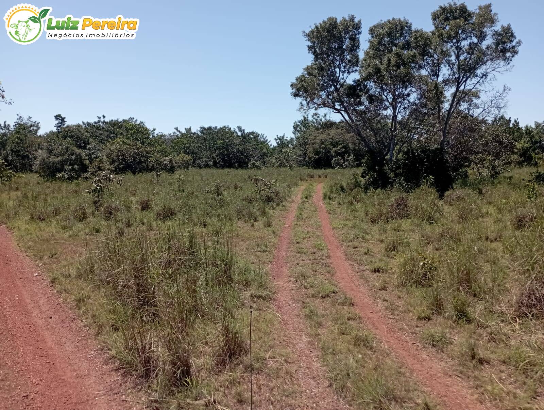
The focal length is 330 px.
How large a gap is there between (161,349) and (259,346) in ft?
4.06

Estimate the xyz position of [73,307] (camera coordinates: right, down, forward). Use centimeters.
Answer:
(-330, 171, 550)

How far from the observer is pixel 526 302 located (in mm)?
4602

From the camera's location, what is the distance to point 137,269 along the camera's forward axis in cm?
556

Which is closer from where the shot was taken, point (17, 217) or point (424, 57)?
point (17, 217)

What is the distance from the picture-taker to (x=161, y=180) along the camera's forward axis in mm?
19641

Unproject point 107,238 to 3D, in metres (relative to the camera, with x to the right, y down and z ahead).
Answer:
(-3.22, 0.66, 6.48)

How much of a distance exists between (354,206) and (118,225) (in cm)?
861

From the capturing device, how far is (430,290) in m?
5.55

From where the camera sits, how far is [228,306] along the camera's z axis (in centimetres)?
507

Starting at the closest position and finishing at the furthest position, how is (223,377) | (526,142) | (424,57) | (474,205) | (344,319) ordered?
(223,377), (344,319), (474,205), (424,57), (526,142)

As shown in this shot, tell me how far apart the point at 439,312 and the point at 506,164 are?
17.8 metres

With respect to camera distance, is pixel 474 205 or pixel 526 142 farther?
pixel 526 142

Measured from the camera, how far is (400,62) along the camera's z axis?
50.4ft

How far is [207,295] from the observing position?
5.34m

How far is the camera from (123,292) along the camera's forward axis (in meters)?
5.36

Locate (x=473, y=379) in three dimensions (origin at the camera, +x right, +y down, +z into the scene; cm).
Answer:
(225, 195, 371)

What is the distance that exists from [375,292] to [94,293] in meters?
5.02

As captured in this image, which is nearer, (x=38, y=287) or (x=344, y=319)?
(x=344, y=319)

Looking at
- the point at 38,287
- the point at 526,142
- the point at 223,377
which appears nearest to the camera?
the point at 223,377

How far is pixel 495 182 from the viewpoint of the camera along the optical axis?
14.0 metres

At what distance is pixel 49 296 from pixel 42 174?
19.3m

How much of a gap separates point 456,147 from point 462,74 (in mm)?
4582
